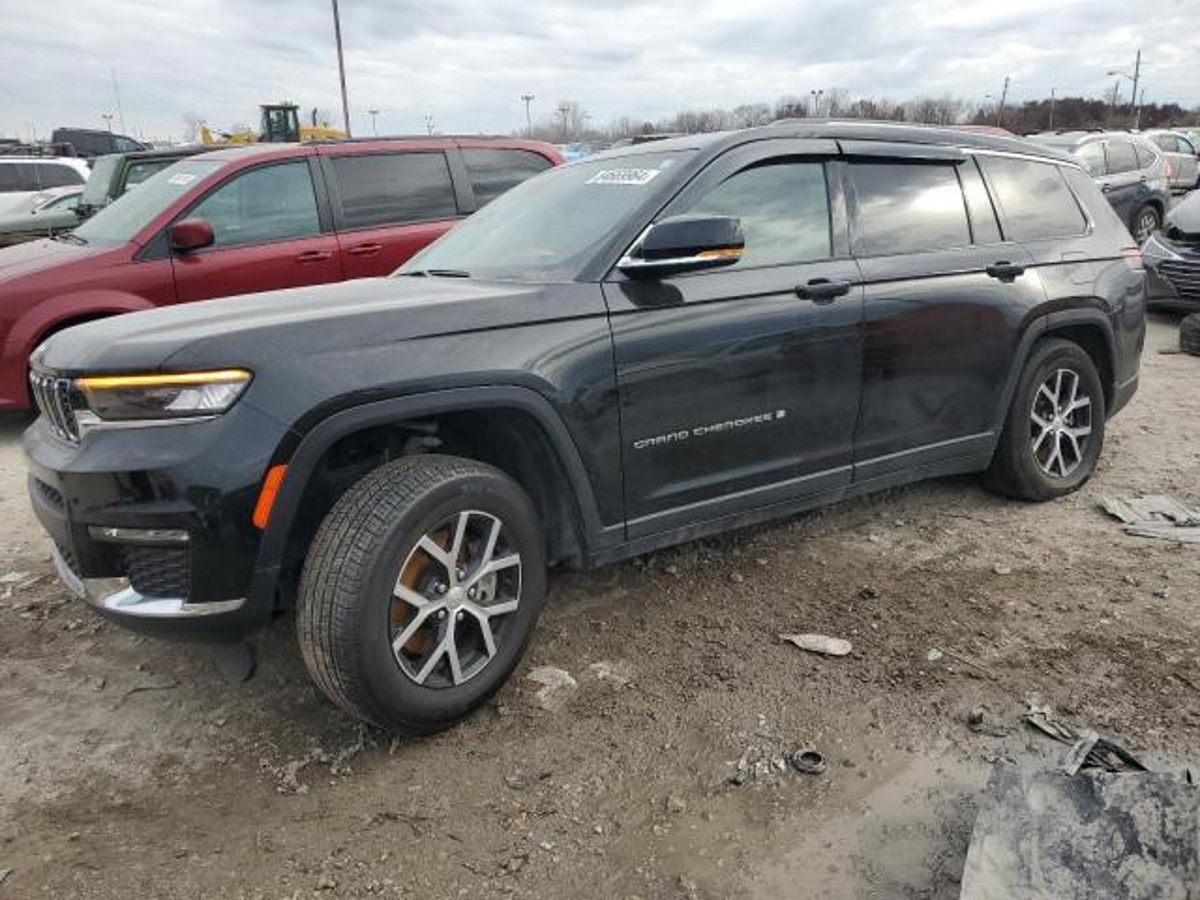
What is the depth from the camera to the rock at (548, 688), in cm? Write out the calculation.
Opposite edges: (527, 680), (576, 680)
Physical size across the view ≈ 16.5 cm
Apparent size = 576 − 527 = 49 px
Focal length ≈ 890 px
Depth = focal length × physical size / apparent size = 890 × 16.5 / 49 = 299.7 cm
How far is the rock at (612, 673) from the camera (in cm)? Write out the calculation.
Opposite edges: (587, 670), (632, 671)
Physical size across the view ≈ 15.2 cm
Apparent size = √((632 − 587)² + (671 − 670)²) = 45 px
Depth = focal length × physical size / apparent size = 890 × 15.2 / 45 = 300.6 cm
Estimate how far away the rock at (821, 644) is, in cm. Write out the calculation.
Opposite edges: (780, 636), (852, 651)
Physical size across the view ≈ 25.7 cm
Apparent size = √((852 − 780)² + (651 − 636)²) = 74 px
Depth = focal length × physical size / apparent size = 890 × 25.7 / 74 = 309.1 cm
